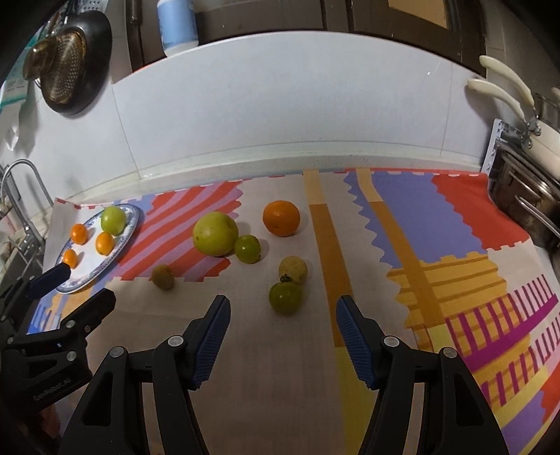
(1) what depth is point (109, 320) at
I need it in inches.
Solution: about 7.0 in
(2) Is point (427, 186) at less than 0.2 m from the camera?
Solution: no
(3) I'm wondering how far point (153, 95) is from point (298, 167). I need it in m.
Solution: about 0.275 m
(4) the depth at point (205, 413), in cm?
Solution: about 11.8 cm
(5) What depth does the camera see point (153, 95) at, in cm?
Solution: about 24.0 cm
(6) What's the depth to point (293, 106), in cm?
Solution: about 27.8 cm
